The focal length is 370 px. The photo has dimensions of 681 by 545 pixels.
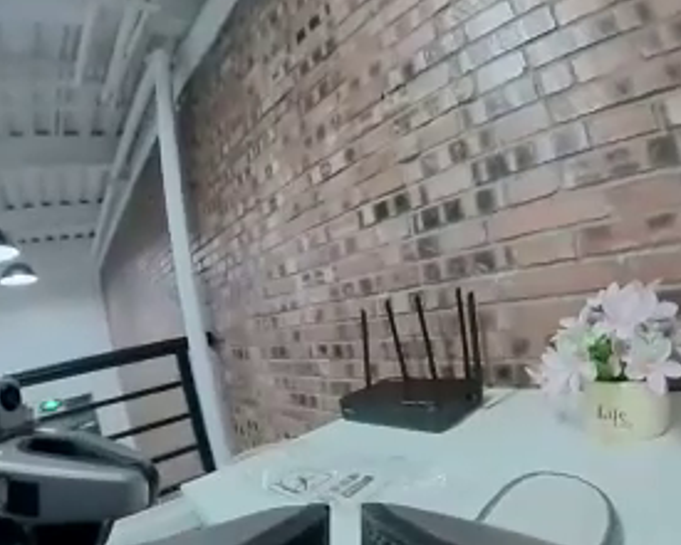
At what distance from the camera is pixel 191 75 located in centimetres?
190.5

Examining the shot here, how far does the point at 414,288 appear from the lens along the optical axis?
90.3cm

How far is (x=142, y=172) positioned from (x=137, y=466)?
3129mm

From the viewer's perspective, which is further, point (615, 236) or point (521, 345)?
point (521, 345)

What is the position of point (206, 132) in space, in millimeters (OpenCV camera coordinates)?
(-661, -706, 1786)

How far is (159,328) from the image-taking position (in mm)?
2752

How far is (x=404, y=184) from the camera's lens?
0.905 m

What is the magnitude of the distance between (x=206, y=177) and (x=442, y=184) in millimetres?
1377

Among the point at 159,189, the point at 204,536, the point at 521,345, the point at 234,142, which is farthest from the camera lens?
the point at 159,189

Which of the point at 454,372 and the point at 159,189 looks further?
the point at 159,189

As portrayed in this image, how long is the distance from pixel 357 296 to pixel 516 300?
46.8 cm

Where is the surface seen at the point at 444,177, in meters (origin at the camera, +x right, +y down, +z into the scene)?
(0.230, -0.216, 0.818)

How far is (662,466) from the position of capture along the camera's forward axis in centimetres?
30.5

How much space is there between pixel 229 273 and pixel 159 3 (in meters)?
1.391

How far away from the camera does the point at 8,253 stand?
2371mm

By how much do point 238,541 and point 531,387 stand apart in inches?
29.81

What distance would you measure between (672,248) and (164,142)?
2.046 meters

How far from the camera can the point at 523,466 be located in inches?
15.81

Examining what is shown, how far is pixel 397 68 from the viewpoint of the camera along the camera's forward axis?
88.6 centimetres

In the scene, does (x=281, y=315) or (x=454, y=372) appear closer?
(x=454, y=372)

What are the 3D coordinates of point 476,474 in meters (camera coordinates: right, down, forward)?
(0.173, 0.252, 0.413)

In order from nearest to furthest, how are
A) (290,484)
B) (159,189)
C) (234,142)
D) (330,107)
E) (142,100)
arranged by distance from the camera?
(290,484) < (330,107) < (234,142) < (142,100) < (159,189)

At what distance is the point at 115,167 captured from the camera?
118.07 inches
